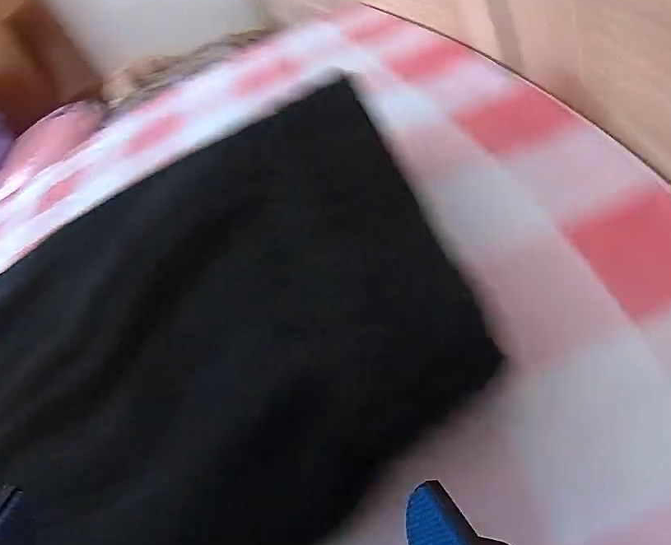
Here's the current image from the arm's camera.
**Between the point at <445, 428> and the point at <503, 92>, how far is it? In mm, please. Digits only.**
207

**what is distance of the point at <114, 398> to the camera
In mm, please. Digits only.**
171

**is the point at <237, 393> behind the point at <398, 54> depth-wise**
no

